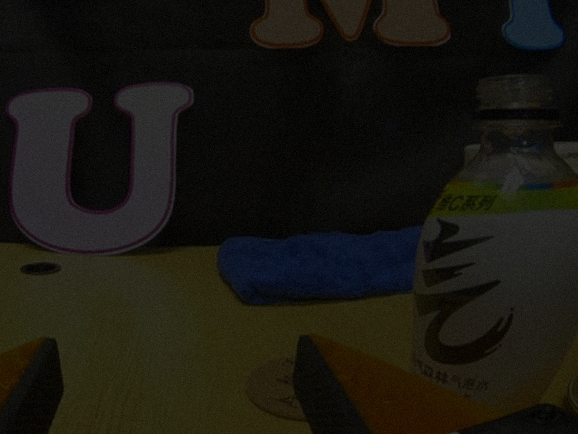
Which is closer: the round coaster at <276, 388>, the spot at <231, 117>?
That would be the round coaster at <276, 388>.
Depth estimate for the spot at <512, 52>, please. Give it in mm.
It's roughly 730 millimetres from the lens.
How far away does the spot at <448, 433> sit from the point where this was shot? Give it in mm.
101 millimetres, roughly.
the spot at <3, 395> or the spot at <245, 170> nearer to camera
The spot at <3, 395> is in front.
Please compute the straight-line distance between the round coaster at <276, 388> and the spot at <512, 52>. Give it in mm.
About 746 millimetres, straight-line.
